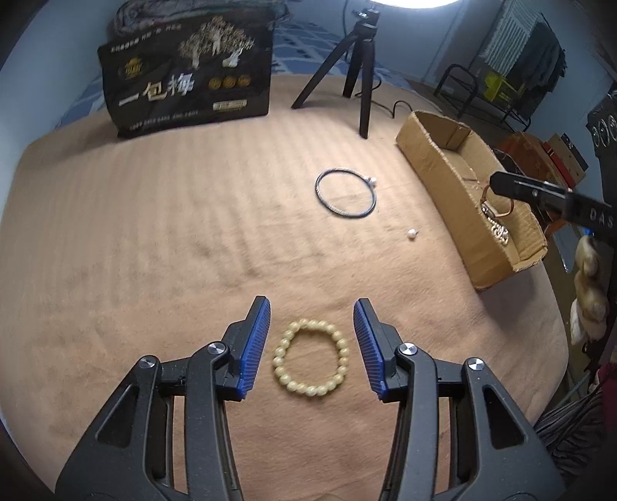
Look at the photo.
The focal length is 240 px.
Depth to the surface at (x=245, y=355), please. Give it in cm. 7.3 centimetres
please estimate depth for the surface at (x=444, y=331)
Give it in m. 0.198 metres
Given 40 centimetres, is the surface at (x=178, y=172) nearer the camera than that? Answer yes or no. yes
